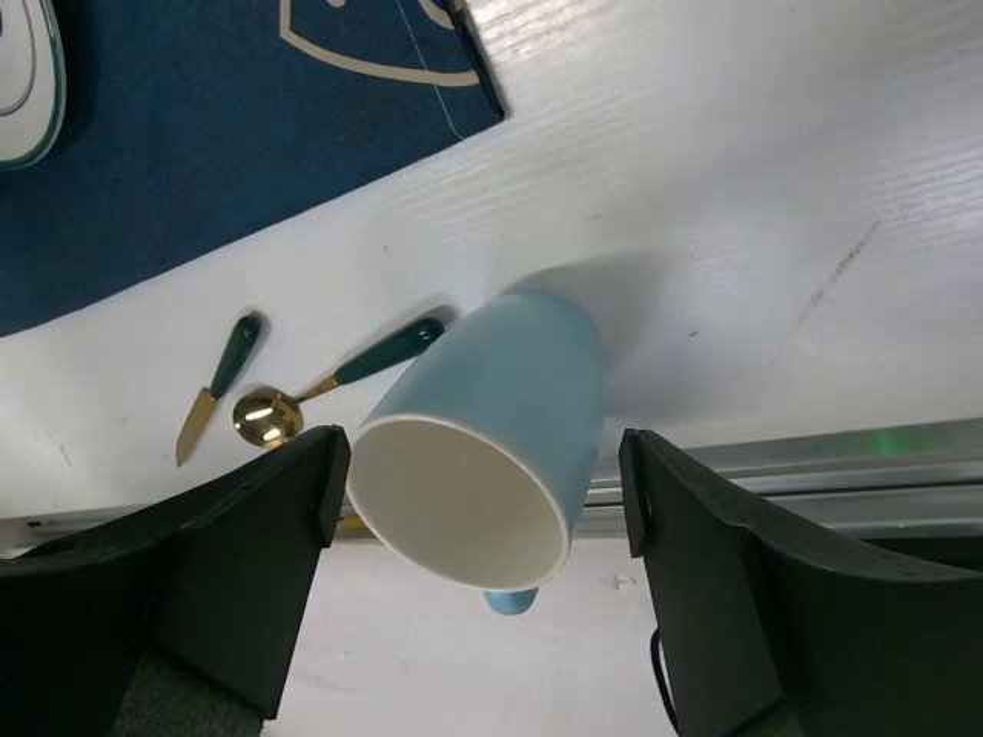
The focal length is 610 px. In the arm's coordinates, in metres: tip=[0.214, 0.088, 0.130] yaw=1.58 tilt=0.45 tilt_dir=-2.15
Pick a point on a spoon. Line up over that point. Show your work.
Spoon: at (268, 418)
Where the gripper would land: (603, 248)
Offset right in the image ≈ -0.191 m
Offset up in the image ≈ -0.138 m
Image right, in the arm's axes = (cos(yaw), sin(yaw)) = (cos(1.58), sin(1.58)) = (-0.009, 1.000)
Image up, in the arm's axes = (-sin(yaw), cos(yaw)) = (-1.000, -0.009)
Move = offset right × image right + offset up × image up = -0.191 × (-0.009, 1.000) + (-0.138) × (-1.000, -0.009) = (0.140, -0.190) m
Goal = tip + move = (0.214, 0.088) + (0.140, -0.190) = (0.354, -0.102) m
Length of the move = √(0.140² + (-0.190)²) = 0.236 m
Already lined up (within 0.02 m)? 0.236 ≥ 0.02, so no
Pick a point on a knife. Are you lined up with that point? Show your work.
Knife: at (248, 330)
Where the gripper would land: (603, 248)
Offset right in the image ≈ -0.189 m
Offset up in the image ≈ -0.076 m
Image right, in the arm's axes = (cos(yaw), sin(yaw)) = (cos(1.58), sin(1.58)) = (-0.009, 1.000)
Image up, in the arm's axes = (-sin(yaw), cos(yaw)) = (-1.000, -0.009)
Move = offset right × image right + offset up × image up = -0.189 × (-0.009, 1.000) + (-0.076) × (-1.000, -0.009) = (0.078, -0.188) m
Goal = tip + move = (0.214, 0.088) + (0.078, -0.188) = (0.292, -0.100) m
Length of the move = √(0.078² + (-0.188)²) = 0.204 m
Lined up (within 0.02 m)? 0.204 ≥ 0.02, so no
